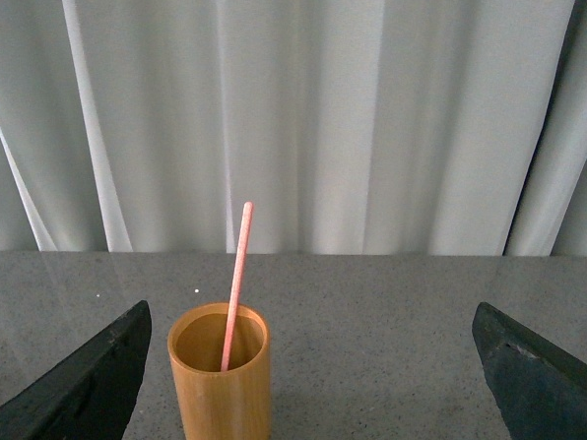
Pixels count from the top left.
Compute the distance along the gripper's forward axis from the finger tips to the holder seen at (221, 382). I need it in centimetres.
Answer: 11.0
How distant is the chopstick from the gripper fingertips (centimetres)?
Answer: 24.0
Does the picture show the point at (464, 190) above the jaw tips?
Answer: yes
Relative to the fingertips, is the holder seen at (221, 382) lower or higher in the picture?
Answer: lower
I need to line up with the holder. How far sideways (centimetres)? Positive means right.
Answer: -4.5
